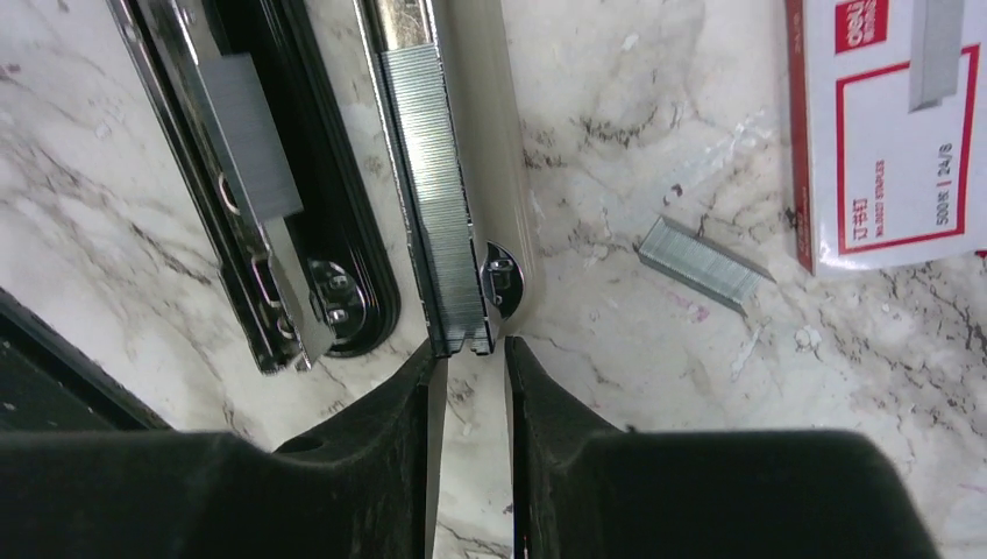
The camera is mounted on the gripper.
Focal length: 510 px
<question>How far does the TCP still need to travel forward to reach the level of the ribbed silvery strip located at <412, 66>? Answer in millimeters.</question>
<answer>~23 mm</answer>
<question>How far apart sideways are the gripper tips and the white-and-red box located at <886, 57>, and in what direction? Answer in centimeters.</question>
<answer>8.9 cm right</answer>
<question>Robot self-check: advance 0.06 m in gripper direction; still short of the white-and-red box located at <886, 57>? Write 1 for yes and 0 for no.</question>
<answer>0</answer>
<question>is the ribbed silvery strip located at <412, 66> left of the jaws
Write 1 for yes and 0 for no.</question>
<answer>1</answer>
